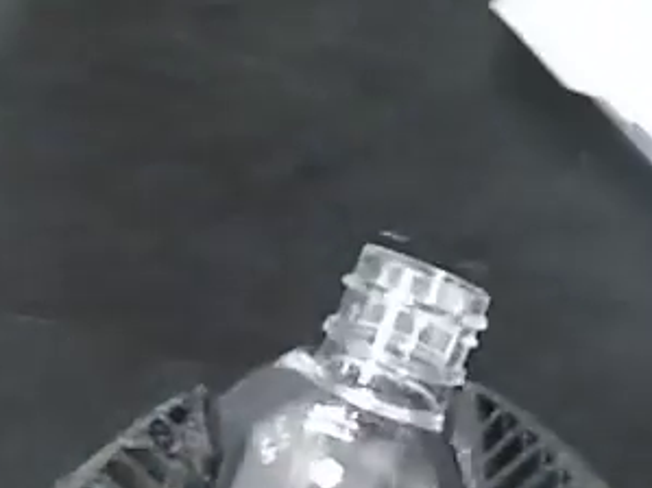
Q: Find the real distance, not the image one, between the spot at pixel x=151, y=173 and the spot at pixel x=280, y=181.
A: 2.0 centimetres
Q: Estimate depth: the spot at pixel x=380, y=212.
A: 15.3 centimetres
Q: What's the range from the camera to the spot at pixel x=151, y=173?
A: 15.7 centimetres
